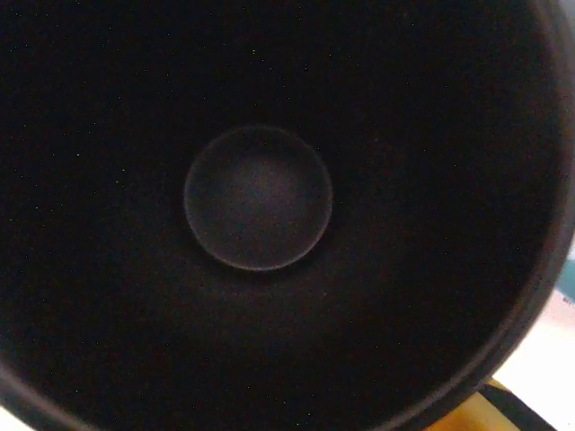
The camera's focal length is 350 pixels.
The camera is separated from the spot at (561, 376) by 14.9 cm.
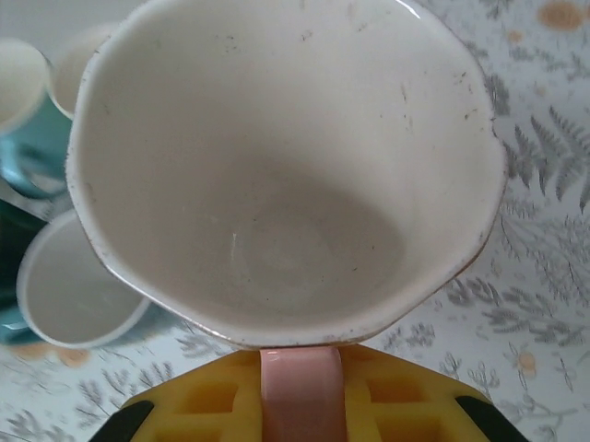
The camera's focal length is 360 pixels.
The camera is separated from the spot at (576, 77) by 33.0 cm.
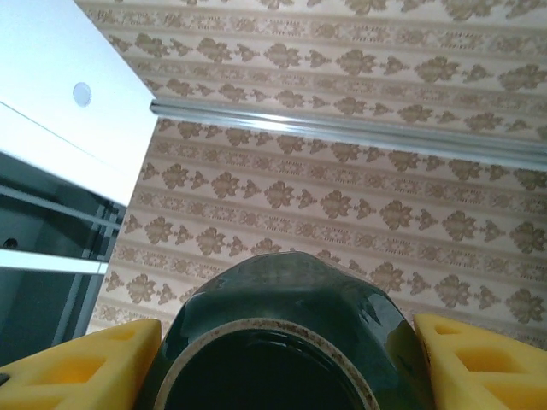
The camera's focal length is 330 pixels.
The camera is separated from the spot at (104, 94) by 202.3 cm.
